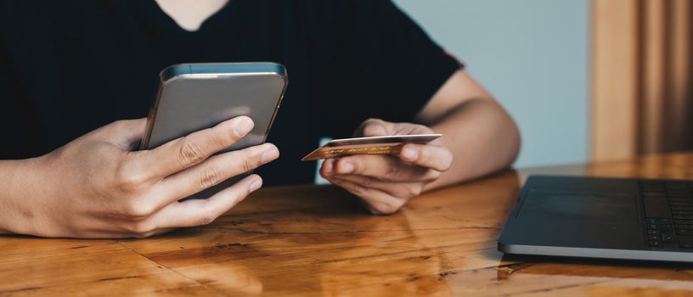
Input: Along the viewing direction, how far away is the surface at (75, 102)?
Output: approx. 92.3 centimeters
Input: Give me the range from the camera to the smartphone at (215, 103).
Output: approx. 64.1 centimeters
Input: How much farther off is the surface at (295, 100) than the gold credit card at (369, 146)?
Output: approx. 30.2 centimeters
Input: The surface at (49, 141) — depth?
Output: approx. 91.7 centimeters
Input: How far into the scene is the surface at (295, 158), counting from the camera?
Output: approx. 102.1 centimeters
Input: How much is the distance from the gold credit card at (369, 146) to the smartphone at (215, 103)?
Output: approx. 12.2 centimeters
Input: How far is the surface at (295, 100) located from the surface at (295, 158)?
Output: approx. 5.1 centimeters
